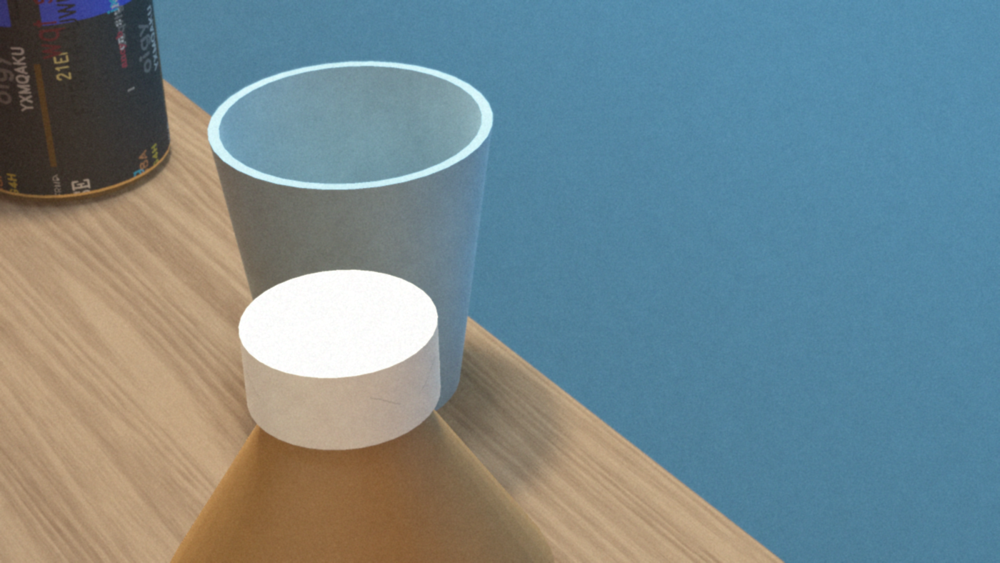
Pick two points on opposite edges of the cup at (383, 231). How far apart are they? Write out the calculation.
True size ~ 7.1 cm
Endpoints: (229, 212), (477, 244)
Apparent size = sqrt((477 - 229)**2 + (244 - 212)**2) = 250 px
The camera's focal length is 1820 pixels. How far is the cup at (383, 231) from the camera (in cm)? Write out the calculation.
Depth = focal length * true size / apparent size = 1820 * 7.1 / 250 = 51.7 cm
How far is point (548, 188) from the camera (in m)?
1.018
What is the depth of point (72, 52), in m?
0.631
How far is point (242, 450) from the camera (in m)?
0.290
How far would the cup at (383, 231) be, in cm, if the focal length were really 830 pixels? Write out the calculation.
Depth = focal length * true size / apparent size = 830 * 7.1 / 250 = 23.6 cm
